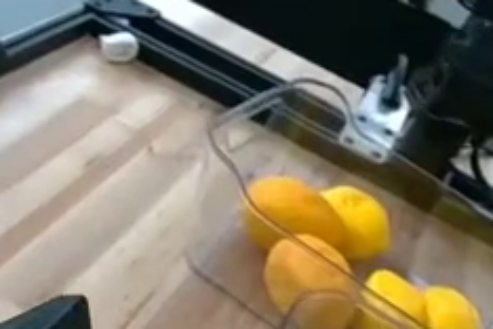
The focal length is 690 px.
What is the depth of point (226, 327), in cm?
46.9
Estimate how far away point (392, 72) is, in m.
0.786
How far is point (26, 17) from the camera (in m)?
2.386
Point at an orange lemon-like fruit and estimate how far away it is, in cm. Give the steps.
Location: (359, 209)
Endpoints: (346, 186), (375, 256)
Apparent size = √((375 - 346)² + (256 - 186)²) = 76 px
Physical size ≈ 6.1 cm
Distance from the camera = focal length · physical size / apparent size = 690 · 6.1 / 76 = 55.4 cm
